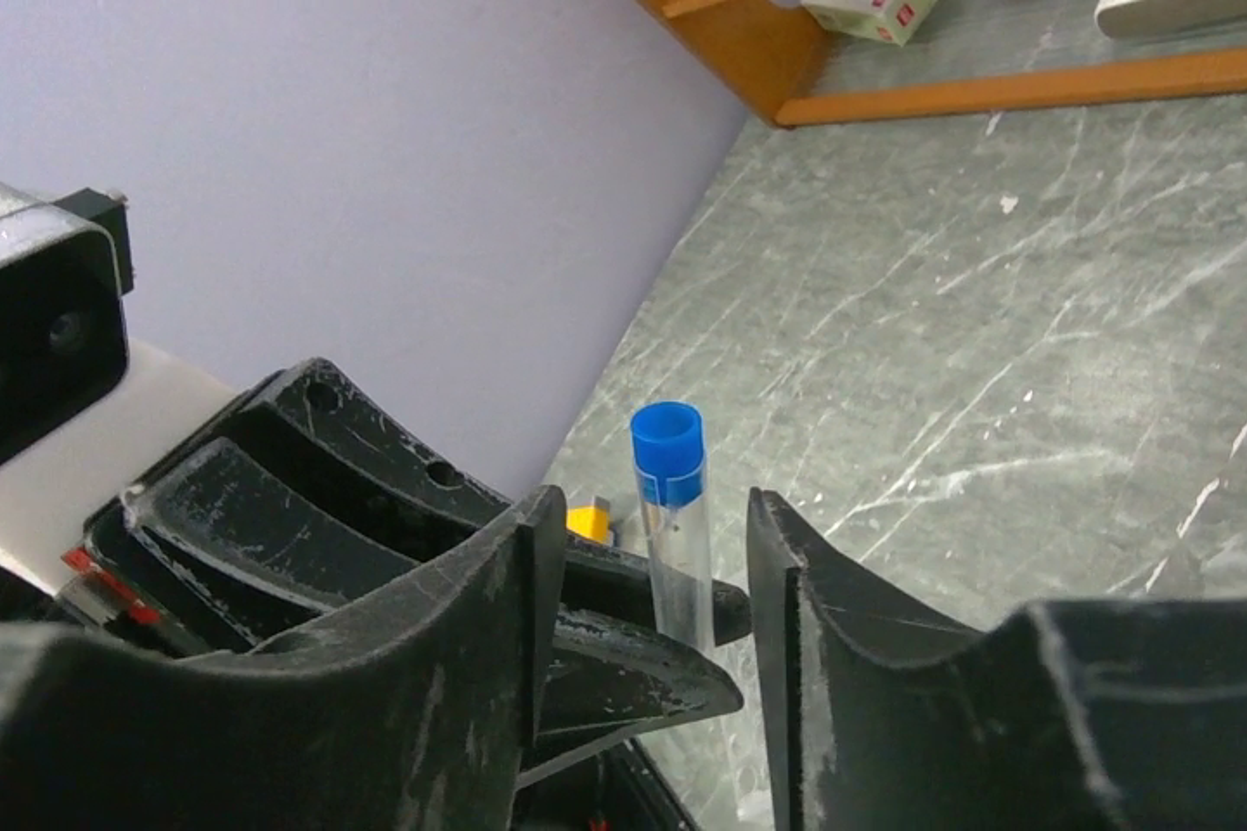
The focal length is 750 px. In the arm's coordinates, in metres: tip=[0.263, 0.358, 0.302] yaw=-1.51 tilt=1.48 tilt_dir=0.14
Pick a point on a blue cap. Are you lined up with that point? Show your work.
Blue cap: pixel (669, 419)
Where the gripper would land, going straight down: (656, 506)
Error right in the picture ≈ 0.013 m
Error up in the picture ≈ 0.011 m
Picture right, in the arm's axes = (cos(yaw), sin(yaw)) = (cos(-1.51), sin(-1.51)) = (0.061, -0.998)
Picture up, in the arm's axes = (-sin(yaw), cos(yaw)) = (0.998, 0.061)
Move = error right · picture right + error up · picture up = 0.013 · (0.061, -0.998) + 0.011 · (0.998, 0.061) = (0.012, -0.012) m
Goal = tip + move = (0.263, 0.358) + (0.012, -0.012) = (0.275, 0.346) m
Length of the move = √(0.012² + (-0.012)²) = 0.017 m
Lined up (within 0.02 m)? 0.017 < 0.02, so yes
